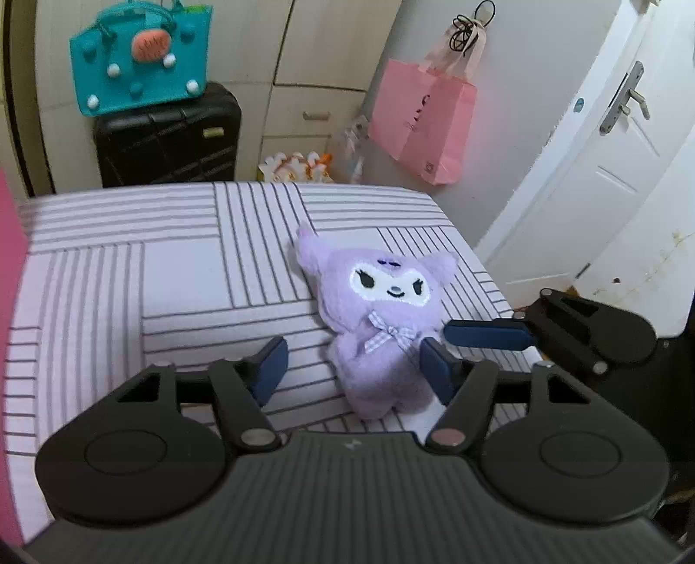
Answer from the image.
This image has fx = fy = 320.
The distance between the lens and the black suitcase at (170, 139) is 58 cm.
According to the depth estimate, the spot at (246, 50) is 69 cm from the camera.
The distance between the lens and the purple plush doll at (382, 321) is 16 cm.
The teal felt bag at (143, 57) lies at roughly 42 cm from the camera.
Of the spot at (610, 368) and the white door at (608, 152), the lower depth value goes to the spot at (610, 368).
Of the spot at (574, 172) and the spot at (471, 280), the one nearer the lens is the spot at (471, 280).
